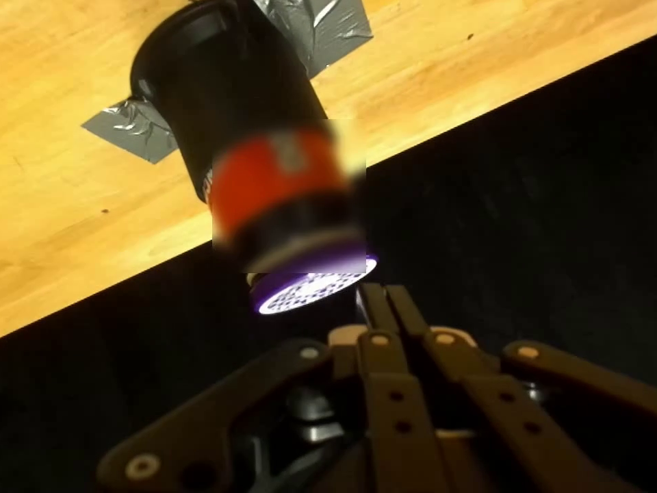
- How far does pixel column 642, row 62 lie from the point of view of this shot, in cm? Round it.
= 84
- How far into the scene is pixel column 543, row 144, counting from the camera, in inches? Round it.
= 34
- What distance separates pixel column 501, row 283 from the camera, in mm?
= 828
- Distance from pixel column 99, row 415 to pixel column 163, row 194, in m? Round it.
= 0.66
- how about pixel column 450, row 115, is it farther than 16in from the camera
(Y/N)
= Y
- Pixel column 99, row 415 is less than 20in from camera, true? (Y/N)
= N
